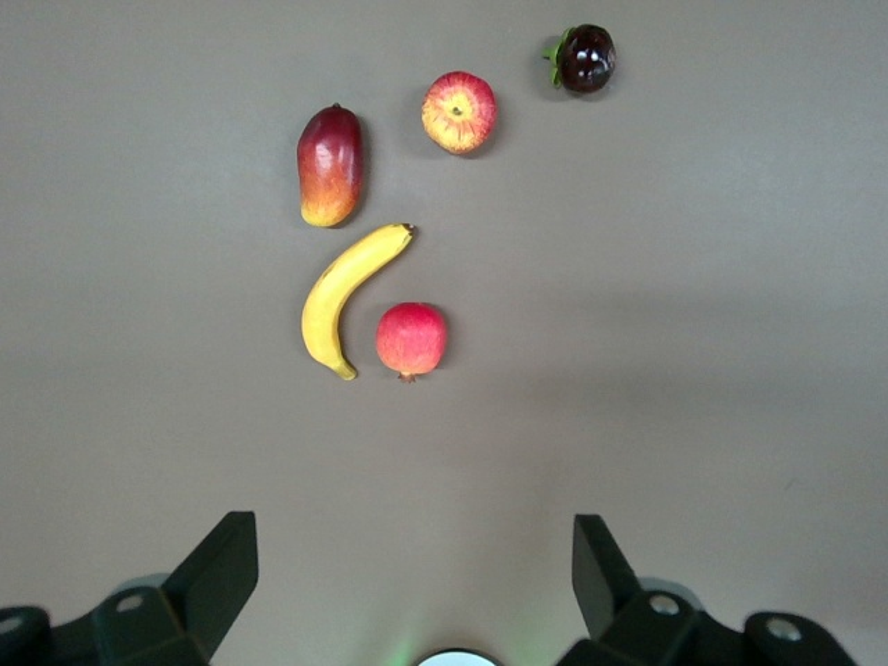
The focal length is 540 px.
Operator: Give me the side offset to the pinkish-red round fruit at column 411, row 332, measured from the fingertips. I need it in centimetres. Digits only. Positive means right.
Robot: -2.9
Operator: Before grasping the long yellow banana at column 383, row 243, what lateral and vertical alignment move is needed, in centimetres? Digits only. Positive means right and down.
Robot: (-5.9, -12.7)
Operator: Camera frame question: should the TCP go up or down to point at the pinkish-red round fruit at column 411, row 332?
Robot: up
